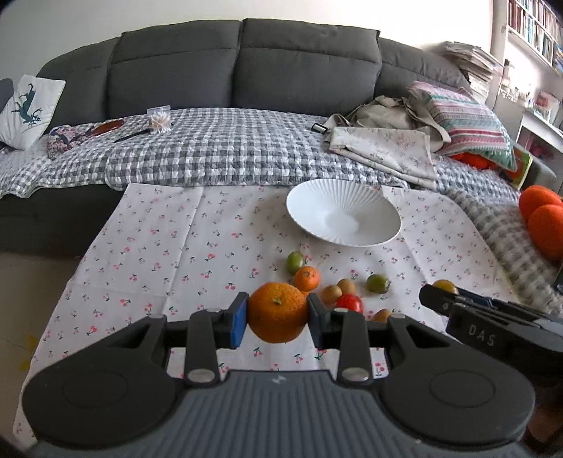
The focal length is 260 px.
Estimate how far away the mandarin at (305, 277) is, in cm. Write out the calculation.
Actual size ≈ 3.6 cm
Edges: (296, 271), (317, 286)
Apparent size = √((317 − 296)² + (286 − 271)²) = 26 px
Distance = focal length × actual size ÷ apparent size = 260 × 3.6 ÷ 26 = 36.0 cm
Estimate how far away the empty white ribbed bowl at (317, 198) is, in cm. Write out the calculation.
Actual size ≈ 21.2 cm
Edges: (285, 201), (401, 224)
Apparent size = √((401 − 285)² + (224 − 201)²) = 118 px
Distance = focal length × actual size ÷ apparent size = 260 × 21.2 ÷ 118 = 46.7 cm
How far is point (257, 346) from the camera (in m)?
0.292
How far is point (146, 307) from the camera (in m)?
0.316
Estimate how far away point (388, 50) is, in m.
0.869
